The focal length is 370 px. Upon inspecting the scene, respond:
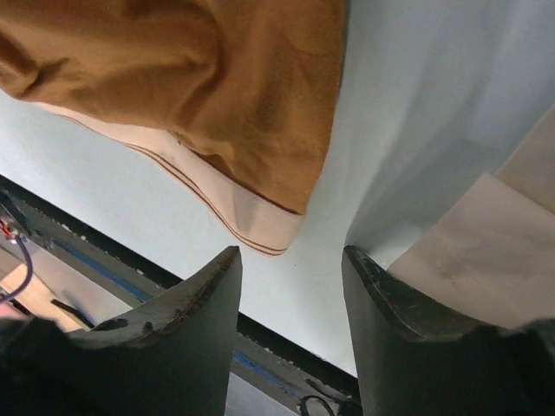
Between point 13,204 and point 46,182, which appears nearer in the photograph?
point 46,182

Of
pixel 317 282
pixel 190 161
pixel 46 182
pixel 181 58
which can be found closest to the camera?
pixel 181 58

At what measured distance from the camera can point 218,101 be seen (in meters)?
0.113

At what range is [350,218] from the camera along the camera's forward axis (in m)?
0.135

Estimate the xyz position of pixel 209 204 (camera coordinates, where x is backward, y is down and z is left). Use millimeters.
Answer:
(-164, -1, 29)

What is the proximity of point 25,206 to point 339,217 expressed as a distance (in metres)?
0.396

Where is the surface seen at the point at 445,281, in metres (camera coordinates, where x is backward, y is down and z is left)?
(-0.099, 0.020, -0.046)

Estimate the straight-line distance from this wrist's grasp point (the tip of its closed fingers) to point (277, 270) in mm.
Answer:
46

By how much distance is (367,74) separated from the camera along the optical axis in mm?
94

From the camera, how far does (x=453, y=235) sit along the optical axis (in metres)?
0.096

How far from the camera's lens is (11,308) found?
2.587ft

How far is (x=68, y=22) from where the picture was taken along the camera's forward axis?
111mm

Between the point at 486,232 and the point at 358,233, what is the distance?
0.173 ft

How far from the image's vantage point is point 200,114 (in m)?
0.117

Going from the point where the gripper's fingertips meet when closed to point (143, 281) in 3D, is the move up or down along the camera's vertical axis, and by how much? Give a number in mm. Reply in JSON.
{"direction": "down", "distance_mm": 49}

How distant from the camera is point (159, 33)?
107 mm

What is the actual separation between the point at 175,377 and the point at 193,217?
14.5 cm

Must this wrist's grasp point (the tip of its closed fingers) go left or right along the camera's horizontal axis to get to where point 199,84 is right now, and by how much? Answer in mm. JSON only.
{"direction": "left", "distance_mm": 29}

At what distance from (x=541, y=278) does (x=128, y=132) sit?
0.156 metres

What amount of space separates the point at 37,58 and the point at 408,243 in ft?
0.497

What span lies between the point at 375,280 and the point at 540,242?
0.134ft

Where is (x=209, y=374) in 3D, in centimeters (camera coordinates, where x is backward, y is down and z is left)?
(-8.8, 3.9, 1.6)

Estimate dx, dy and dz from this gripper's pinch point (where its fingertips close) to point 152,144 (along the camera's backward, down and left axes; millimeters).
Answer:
(-13, -45, 60)

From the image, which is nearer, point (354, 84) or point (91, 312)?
point (354, 84)

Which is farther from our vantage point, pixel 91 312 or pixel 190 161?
pixel 91 312

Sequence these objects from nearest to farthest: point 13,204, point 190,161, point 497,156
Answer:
point 497,156, point 190,161, point 13,204

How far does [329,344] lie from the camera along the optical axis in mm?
221
